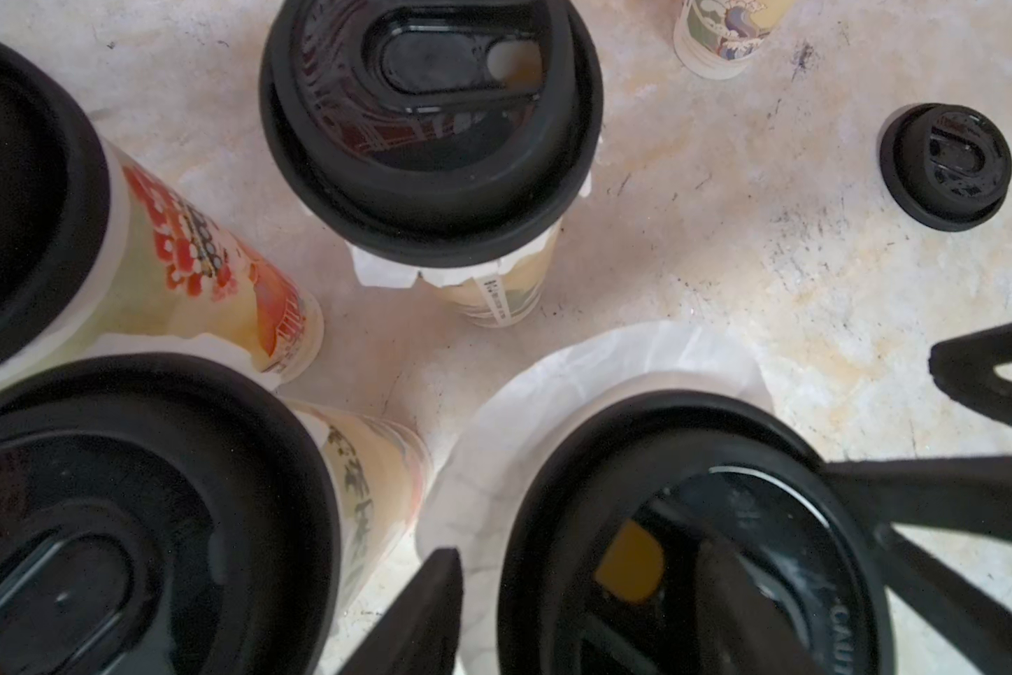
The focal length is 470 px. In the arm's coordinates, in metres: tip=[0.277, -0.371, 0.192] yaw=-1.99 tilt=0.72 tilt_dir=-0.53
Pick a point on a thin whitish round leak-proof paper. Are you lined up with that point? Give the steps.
Thin whitish round leak-proof paper: at (622, 356)
Spot straight below the gripper: (575, 572)
Gap right in the image ≈ 0.011 m
Gap up in the image ≈ 0.041 m
Image right, in the arm's axes = (cos(yaw), sin(yaw)) = (cos(-1.99), sin(-1.99)) = (-0.407, -0.913)
Image up, in the arm's axes = (-sin(yaw), cos(yaw)) = (0.913, -0.407)
Move = gap right · image right + gap up · image up = 0.011 · (-0.407, -0.913) + 0.041 · (0.913, -0.407) = (0.033, -0.027) m
New position = tip + move = (0.277, -0.371) + (0.033, -0.027) = (0.310, -0.398) m
Length of the move = √(0.033² + (-0.027)²) = 0.043 m
Lined up (within 0.02 m)? 0.043 ≥ 0.02, so no
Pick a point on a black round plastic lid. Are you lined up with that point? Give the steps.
Black round plastic lid: at (538, 619)
Spot straight below the gripper: (575, 572)
Gap right in the image ≈ -0.007 m
Gap up in the image ≈ -0.005 m
Image right, in the arm's axes = (cos(yaw), sin(yaw)) = (cos(-1.99), sin(-1.99)) = (-0.407, -0.913)
Image up, in the arm's axes = (-sin(yaw), cos(yaw)) = (0.913, -0.407)
Move = gap right · image right + gap up · image up = -0.007 · (-0.407, -0.913) + (-0.005) · (0.913, -0.407) = (-0.002, 0.008) m
New position = tip + move = (0.277, -0.371) + (-0.002, 0.008) = (0.275, -0.363) m
Length of the move = √((-0.002)² + 0.008²) = 0.008 m
Lined up (within 0.02 m)? 0.008 < 0.02, so yes
